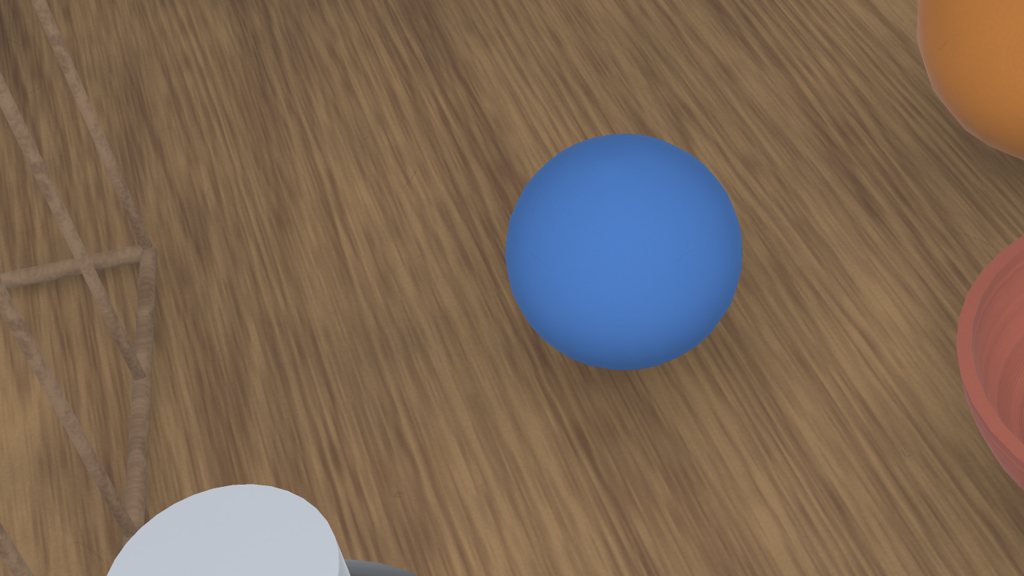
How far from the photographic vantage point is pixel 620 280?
1.101ft

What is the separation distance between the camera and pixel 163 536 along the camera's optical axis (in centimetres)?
19.6

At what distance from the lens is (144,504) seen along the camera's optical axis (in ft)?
1.19

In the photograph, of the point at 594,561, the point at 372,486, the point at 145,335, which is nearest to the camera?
the point at 594,561

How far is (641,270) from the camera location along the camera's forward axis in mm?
335

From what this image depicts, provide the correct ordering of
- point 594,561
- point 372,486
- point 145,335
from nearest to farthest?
point 594,561, point 372,486, point 145,335

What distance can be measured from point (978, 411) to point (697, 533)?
6.7 cm

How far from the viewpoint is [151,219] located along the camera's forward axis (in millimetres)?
442

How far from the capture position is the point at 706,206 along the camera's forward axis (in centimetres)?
34.3

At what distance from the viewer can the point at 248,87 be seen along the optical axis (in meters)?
0.48

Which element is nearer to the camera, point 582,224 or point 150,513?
point 582,224

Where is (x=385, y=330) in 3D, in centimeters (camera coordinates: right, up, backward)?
(-3.2, -1.1, -39.5)

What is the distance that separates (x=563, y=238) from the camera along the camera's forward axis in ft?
1.11

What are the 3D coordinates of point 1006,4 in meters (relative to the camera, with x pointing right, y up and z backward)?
(0.113, 0.065, -0.358)

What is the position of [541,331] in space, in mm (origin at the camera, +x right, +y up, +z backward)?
(7, -10, -355)

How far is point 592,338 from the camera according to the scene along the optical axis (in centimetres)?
34.5

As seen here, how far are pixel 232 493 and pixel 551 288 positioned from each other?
15.2 centimetres

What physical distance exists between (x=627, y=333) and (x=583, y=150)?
43 millimetres

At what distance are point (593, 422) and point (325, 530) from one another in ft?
0.57

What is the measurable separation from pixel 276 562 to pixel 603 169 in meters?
0.17

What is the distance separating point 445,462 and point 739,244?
0.08m

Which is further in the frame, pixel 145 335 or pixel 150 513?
pixel 145 335

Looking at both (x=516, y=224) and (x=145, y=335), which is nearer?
(x=516, y=224)
